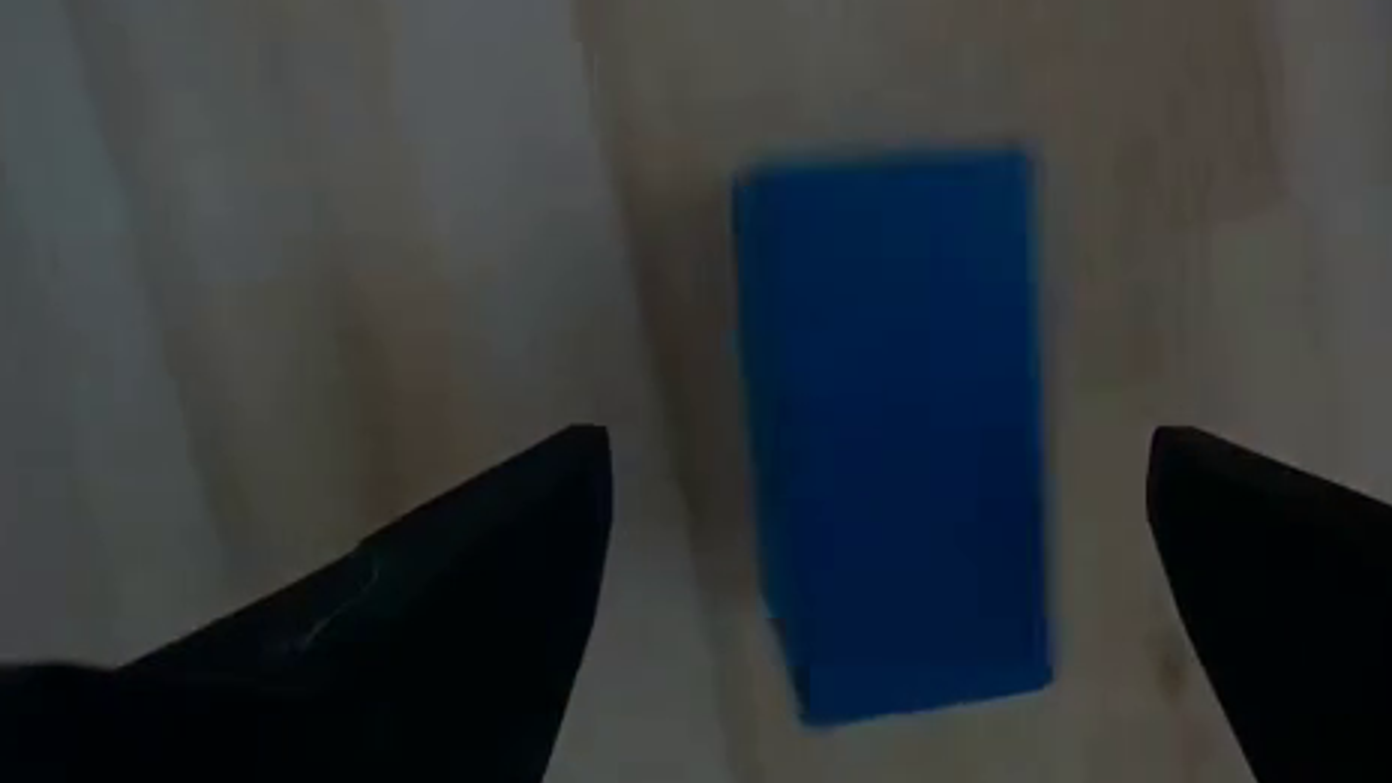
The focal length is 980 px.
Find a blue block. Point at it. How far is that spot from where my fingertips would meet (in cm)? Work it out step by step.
Where the fingertips would meet: pixel (889, 465), depth ~ 10.9 cm
Blue block: pixel (898, 430), depth ~ 9.3 cm
Forward = object depth - fingertip depth = 9.3 - 10.9 = -1.6 cm
Right of the fingertips ~ -0.1 cm
Down from the fingertips ~ -0.6 cm
Straight-line distance = sqrt(forward**2 + right**2 + down**2) = sqrt((-1.6)**2 + (-0.1)**2 + (-0.6)**2) = 1.7 cm
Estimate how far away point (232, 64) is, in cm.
11.2
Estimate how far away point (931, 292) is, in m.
0.092
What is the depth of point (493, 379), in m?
0.120
